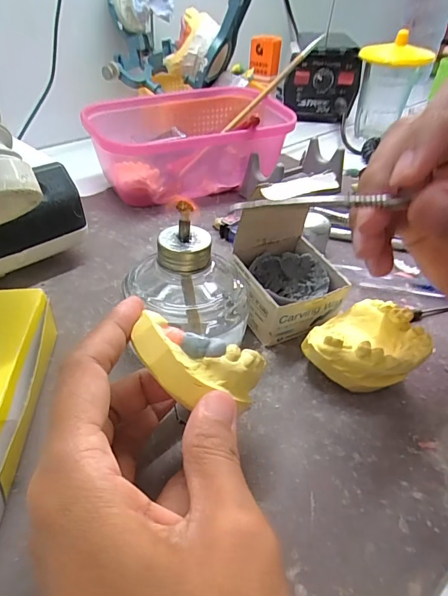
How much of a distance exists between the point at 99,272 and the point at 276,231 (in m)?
0.136

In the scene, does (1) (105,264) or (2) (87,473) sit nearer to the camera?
(2) (87,473)

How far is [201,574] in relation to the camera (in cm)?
8.9

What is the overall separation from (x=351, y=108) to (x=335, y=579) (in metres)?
0.610

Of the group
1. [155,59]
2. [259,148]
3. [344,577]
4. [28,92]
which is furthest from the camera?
[28,92]

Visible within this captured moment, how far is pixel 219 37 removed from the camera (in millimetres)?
466

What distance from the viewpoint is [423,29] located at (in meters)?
0.816

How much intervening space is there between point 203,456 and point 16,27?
2.571ft

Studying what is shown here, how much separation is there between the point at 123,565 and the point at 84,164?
52.7 cm

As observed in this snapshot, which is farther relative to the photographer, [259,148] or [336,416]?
[259,148]

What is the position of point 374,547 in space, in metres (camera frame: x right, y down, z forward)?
(0.062, 0.104, 0.161)

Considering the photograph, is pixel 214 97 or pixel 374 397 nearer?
pixel 374 397

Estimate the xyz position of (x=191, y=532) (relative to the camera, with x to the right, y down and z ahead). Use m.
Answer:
(-0.009, 0.064, 0.103)

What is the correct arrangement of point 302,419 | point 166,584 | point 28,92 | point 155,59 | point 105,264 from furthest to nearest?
point 28,92 → point 155,59 → point 105,264 → point 302,419 → point 166,584

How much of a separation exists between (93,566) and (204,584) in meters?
0.027

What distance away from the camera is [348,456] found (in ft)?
0.639

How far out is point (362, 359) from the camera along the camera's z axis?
20.6 centimetres

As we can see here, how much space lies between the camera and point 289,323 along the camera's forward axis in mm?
243

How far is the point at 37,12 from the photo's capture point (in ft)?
2.013

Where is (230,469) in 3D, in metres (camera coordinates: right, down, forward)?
(0.002, 0.054, 0.120)

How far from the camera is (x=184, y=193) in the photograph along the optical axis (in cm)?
41.2

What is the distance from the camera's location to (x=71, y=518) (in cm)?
9.3

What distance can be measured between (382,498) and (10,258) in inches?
10.35
